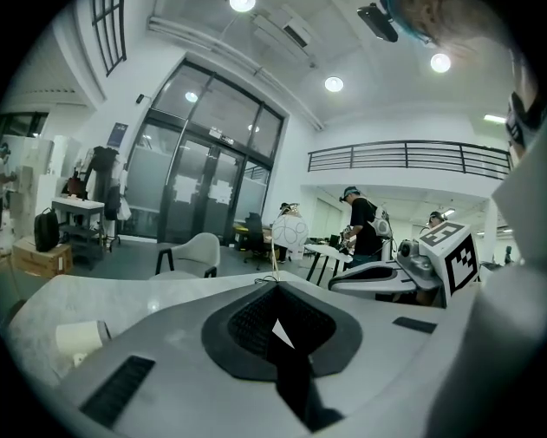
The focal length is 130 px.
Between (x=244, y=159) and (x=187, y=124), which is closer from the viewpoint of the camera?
(x=187, y=124)

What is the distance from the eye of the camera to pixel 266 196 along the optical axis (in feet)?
12.478

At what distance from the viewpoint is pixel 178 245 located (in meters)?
2.527

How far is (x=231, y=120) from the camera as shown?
2.832 metres

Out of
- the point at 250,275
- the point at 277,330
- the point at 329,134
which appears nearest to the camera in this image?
the point at 277,330

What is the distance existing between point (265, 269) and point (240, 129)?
348.7 cm

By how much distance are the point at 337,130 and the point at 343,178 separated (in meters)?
1.899

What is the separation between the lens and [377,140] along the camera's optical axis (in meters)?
2.677

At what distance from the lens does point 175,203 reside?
2.405 metres

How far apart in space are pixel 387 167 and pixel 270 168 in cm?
321.3

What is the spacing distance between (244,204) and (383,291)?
11.560 feet

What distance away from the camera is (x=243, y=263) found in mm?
2538

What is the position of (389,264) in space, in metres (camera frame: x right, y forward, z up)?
(0.174, 0.152, -0.068)

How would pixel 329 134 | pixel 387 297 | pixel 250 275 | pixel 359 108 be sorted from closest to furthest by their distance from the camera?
1. pixel 387 297
2. pixel 250 275
3. pixel 359 108
4. pixel 329 134

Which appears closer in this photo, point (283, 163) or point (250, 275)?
point (250, 275)

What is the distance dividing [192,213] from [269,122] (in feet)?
11.361

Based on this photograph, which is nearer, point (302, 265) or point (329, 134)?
point (302, 265)

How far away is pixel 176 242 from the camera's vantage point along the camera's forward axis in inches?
99.13

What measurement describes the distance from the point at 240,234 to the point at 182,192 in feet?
5.460

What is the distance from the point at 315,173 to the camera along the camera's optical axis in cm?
404.6

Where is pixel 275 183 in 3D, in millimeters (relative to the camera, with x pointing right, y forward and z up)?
(48, 3628, 1006)

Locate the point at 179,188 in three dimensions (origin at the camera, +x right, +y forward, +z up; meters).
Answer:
(-1.987, 2.411, 0.642)

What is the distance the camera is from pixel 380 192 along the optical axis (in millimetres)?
2888
